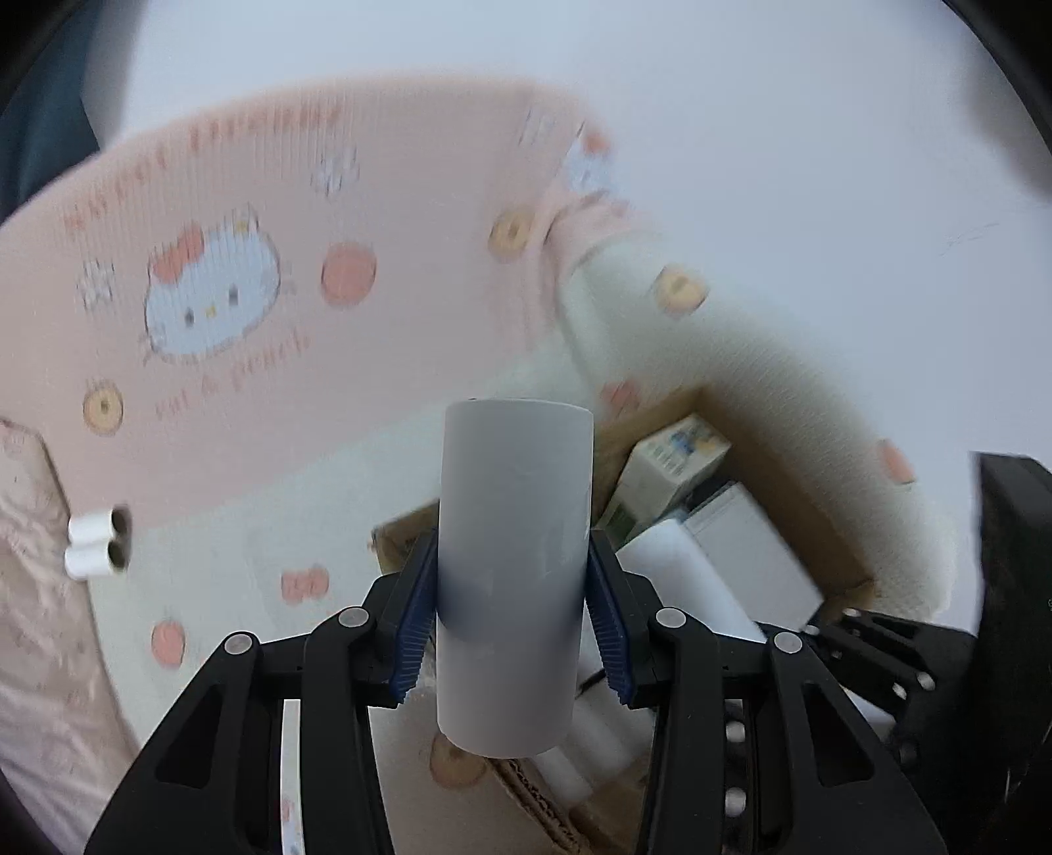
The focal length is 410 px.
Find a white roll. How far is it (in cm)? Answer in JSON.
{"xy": [517, 461], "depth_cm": 9.8}
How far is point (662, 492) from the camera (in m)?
0.304
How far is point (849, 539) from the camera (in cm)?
25.3
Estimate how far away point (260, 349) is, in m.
0.379
